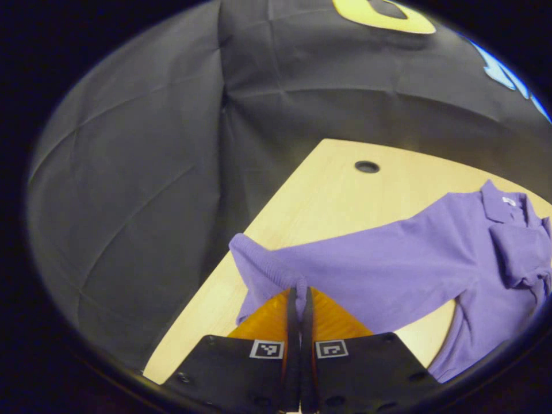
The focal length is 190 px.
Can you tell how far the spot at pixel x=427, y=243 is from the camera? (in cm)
Around 19.0 cm.
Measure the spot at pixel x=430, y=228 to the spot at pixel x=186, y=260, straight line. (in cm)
Around 77.7 cm.
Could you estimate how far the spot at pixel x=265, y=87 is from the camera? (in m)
Around 0.542 m.
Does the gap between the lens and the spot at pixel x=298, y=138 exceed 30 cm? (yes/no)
Yes.
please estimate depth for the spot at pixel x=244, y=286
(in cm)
Around 20.3 cm.
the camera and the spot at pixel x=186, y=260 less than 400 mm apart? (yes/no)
No.
